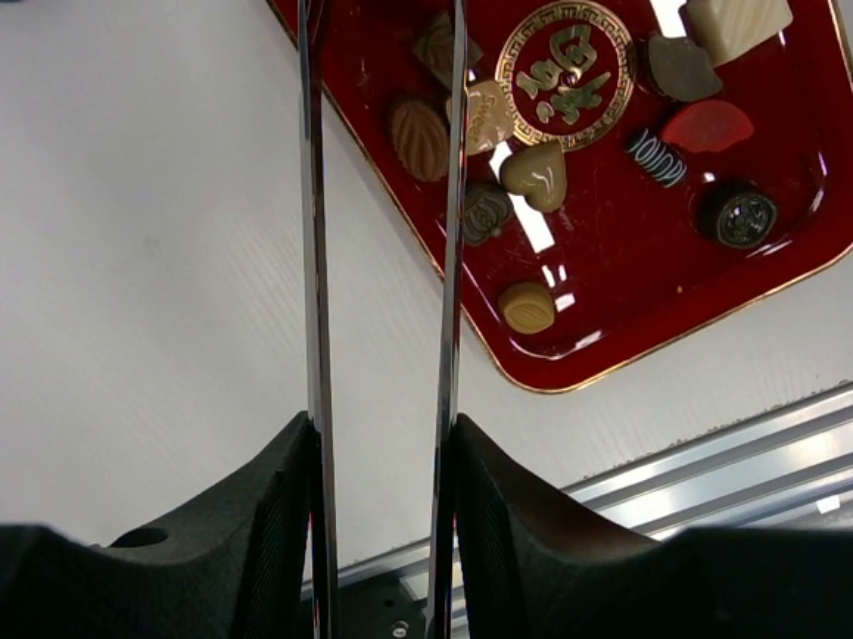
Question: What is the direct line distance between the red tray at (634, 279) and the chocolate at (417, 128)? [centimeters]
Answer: Around 12.0 cm, point to point.

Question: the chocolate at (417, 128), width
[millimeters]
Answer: 22 mm wide.

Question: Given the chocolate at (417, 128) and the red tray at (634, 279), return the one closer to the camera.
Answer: The chocolate, I think.

